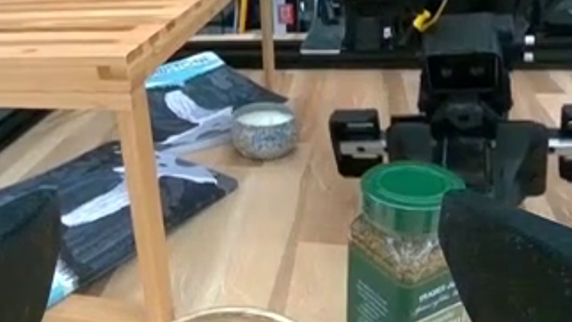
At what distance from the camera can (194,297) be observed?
1.198 ft

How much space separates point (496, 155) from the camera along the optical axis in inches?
15.01

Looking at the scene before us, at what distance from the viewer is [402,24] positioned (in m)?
0.744

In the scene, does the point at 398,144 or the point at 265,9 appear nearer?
the point at 398,144

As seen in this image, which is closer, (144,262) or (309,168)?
(144,262)

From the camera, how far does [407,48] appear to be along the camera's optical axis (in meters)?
0.744

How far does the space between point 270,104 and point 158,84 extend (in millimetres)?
115

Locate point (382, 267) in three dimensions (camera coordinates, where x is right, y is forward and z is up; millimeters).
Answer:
(40, 259, -45)

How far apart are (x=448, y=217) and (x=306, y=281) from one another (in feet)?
0.907

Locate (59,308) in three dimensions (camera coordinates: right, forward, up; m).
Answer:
(-0.139, 0.343, -0.091)

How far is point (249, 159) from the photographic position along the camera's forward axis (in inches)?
20.87

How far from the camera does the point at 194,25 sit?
34.8 centimetres

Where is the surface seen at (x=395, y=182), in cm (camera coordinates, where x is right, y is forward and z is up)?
(4.7, 26.8, -0.9)

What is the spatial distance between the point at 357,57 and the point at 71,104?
0.527 m

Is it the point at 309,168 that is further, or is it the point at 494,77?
the point at 309,168

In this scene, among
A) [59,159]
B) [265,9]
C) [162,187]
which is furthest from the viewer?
[265,9]

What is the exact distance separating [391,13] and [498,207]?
667mm

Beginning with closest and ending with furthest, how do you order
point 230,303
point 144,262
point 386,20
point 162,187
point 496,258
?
point 496,258 → point 144,262 → point 230,303 → point 162,187 → point 386,20

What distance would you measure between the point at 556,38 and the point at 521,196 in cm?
42.6

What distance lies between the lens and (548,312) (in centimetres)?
8.6

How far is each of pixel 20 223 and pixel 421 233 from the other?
0.616ft

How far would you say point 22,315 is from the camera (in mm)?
81

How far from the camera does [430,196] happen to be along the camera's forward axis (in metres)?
0.258
